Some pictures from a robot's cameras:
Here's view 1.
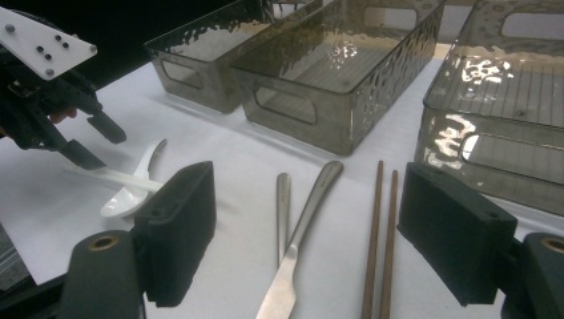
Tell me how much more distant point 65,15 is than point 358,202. 271 mm
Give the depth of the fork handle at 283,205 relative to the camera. 263 mm
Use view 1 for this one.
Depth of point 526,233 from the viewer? 213 mm
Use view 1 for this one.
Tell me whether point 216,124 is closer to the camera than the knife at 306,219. no
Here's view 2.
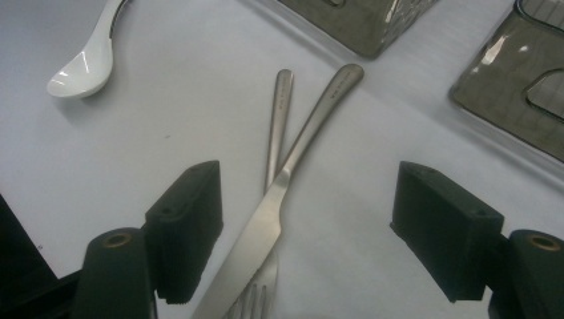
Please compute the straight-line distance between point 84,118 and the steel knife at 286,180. 165 mm
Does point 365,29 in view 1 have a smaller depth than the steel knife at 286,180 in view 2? no
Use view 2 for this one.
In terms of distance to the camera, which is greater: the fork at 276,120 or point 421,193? the fork at 276,120
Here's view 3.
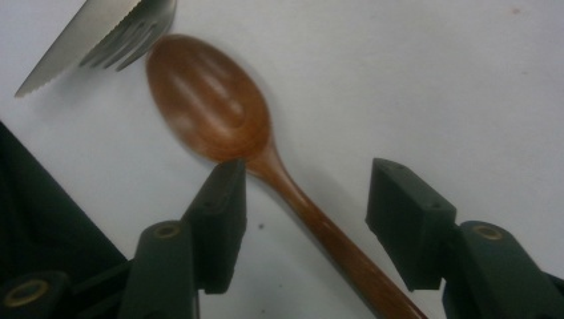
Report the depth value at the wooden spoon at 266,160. 113 mm
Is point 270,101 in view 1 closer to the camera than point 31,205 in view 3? no
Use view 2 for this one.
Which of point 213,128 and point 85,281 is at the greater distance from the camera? point 213,128
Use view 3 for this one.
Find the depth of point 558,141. 139 mm
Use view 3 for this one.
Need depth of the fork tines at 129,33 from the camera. 134 mm
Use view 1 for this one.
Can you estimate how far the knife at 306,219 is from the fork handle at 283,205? 29 mm
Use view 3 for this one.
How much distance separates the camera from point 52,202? 136 mm
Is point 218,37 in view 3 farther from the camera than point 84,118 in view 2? no
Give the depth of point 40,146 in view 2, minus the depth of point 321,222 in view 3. 84 mm
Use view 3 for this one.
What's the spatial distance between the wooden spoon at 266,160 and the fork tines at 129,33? 91 mm
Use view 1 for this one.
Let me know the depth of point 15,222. 304 mm
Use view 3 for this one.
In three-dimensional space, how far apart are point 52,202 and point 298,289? 123 mm
